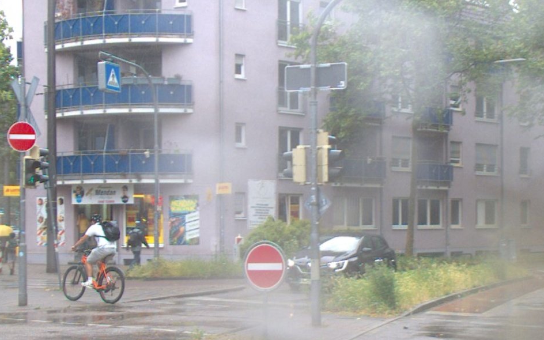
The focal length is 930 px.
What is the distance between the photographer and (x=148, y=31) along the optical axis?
1533 inches

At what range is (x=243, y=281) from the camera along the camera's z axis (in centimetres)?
1297

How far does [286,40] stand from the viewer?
41.4m

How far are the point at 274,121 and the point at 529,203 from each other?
18.7 meters

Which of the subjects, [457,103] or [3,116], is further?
[457,103]

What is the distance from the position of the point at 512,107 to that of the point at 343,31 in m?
12.9

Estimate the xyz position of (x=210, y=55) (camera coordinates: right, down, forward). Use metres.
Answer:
(-2.51, -4.47, 38.72)

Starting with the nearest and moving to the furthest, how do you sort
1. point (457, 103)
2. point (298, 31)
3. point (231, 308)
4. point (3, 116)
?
1. point (231, 308)
2. point (3, 116)
3. point (298, 31)
4. point (457, 103)

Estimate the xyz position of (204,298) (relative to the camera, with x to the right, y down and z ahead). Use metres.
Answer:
(-0.93, 1.69, 12.90)

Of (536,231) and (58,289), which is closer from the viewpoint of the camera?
(58,289)

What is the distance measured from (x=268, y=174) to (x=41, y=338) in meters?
21.2

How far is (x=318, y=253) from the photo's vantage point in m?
15.4

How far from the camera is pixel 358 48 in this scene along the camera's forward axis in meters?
36.7

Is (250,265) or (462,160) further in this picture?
(462,160)

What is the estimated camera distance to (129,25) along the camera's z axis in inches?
1538

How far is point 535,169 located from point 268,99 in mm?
19248

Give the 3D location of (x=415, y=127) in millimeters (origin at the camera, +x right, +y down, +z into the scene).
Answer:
(6044, -1688, 38980)

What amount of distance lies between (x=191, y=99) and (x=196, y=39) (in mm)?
2364

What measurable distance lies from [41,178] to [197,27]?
2004cm

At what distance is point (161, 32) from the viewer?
38827 mm

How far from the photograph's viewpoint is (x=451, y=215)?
47326 mm

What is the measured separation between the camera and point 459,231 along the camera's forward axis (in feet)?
156

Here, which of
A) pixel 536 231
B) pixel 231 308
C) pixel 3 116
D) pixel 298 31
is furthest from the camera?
pixel 536 231
